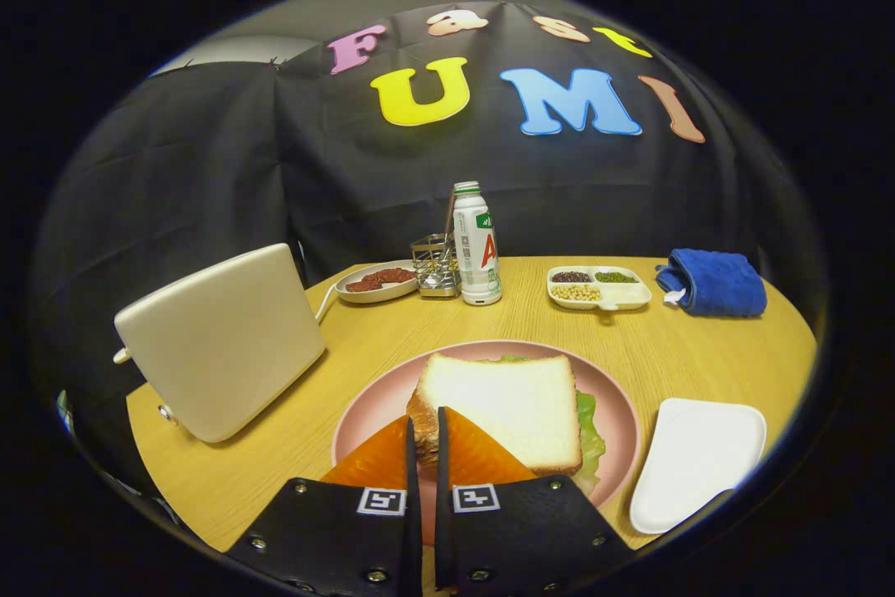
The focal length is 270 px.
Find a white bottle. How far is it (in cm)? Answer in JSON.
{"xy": [476, 245], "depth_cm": 35.4}
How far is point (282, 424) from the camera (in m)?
0.201
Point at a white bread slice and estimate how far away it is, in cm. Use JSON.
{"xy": [505, 406], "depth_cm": 13.9}
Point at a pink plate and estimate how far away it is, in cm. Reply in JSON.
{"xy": [372, 406], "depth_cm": 19.6}
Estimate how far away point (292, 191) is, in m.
0.772
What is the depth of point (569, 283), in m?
0.364
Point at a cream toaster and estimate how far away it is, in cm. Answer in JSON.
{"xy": [223, 340], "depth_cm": 18.1}
